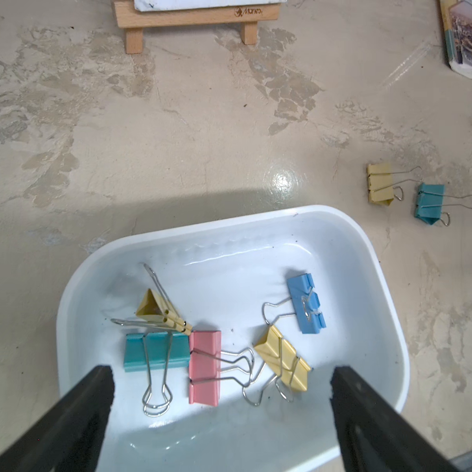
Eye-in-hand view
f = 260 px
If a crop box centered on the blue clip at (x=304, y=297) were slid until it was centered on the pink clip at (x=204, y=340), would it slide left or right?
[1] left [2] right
[1] left
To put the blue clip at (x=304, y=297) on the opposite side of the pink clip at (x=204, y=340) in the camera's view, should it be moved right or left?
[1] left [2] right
[1] left
